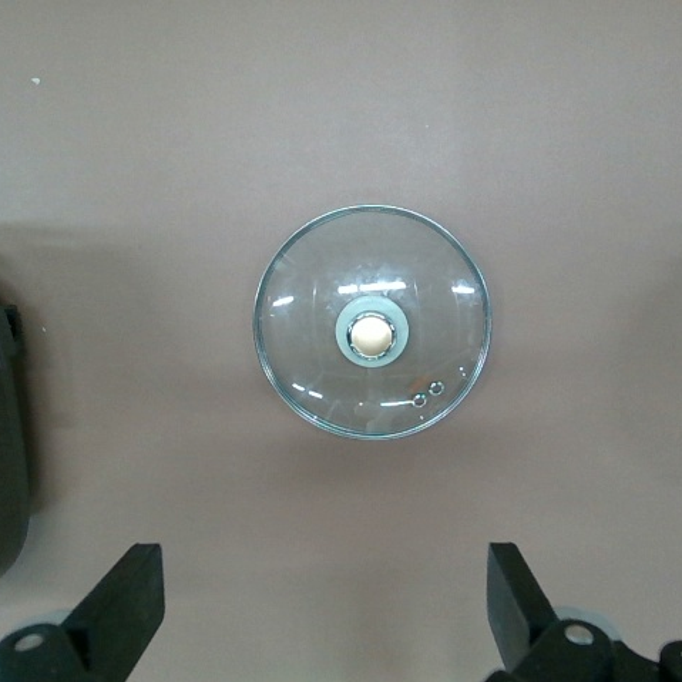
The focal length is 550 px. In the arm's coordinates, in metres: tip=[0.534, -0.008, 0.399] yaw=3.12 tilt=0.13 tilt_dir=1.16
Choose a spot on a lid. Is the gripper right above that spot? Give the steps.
Lid: at (372, 321)
Going straight down, the gripper lands at: (369, 335)
Offset right in the image ≈ 0.003 m
Offset up in the image ≈ 0.013 m
Image right, in the arm's axes = (cos(yaw), sin(yaw)) = (cos(3.12), sin(3.12)) = (-1.000, 0.022)
Image up, in the arm's axes = (-sin(yaw), cos(yaw)) = (-0.022, -1.000)
Move = offset right * image right + offset up * image up = 0.003 * (-1.000, 0.022) + 0.013 * (-0.022, -1.000) = (-0.003, -0.013) m
Target = tip + move = (0.534, -0.008) + (-0.003, -0.013) = (0.531, -0.021) m
Length of the move = sqrt((-0.003)^2 + (-0.013)^2) = 0.013 m
Lined up (within 0.02 m)? 0.013 < 0.02, so yes
